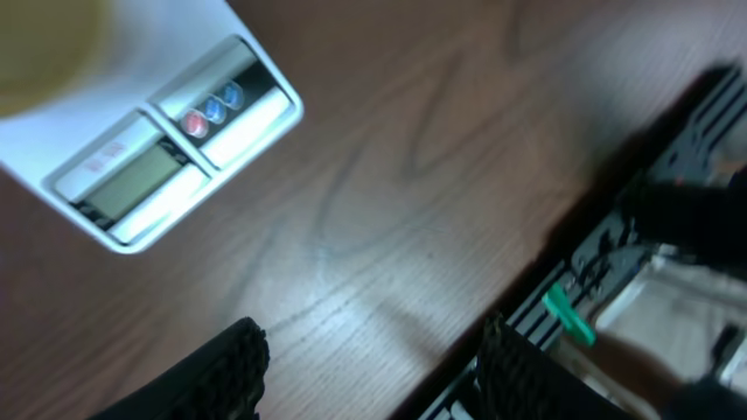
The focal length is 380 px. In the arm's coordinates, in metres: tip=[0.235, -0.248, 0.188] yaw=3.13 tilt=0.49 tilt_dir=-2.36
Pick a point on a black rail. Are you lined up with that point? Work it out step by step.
Black rail: pixel (654, 233)
Spot straight below the gripper: (279, 227)
Error right in the image ~ 0.328 m
Error up in the image ~ -0.014 m
Image right, in the arm's axes = (cos(yaw), sin(yaw)) = (cos(3.13), sin(3.13)) = (-1.000, 0.012)
Image up, in the arm's axes = (-sin(yaw), cos(yaw)) = (-0.012, -1.000)
Move = error right * image right + error up * image up = 0.328 * (-1.000, 0.012) + (-0.014) * (-0.012, -1.000) = (-0.328, 0.018) m
Goal = tip + move = (0.235, -0.248) + (-0.328, 0.018) = (-0.093, -0.230) m
Length of the move = sqrt((-0.328)**2 + 0.018**2) = 0.328 m
Lined up (within 0.02 m)? 0.328 >= 0.02, so no
